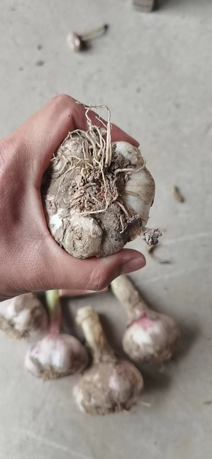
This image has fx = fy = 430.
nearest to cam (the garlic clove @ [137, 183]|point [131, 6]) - The garlic clove @ [137, 183].
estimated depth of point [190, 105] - 40.2 cm.
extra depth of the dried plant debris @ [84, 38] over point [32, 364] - 6.2 cm.
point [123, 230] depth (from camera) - 22.9 cm.
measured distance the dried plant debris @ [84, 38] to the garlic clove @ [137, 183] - 24.2 cm.
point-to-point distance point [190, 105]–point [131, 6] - 11.4 cm.
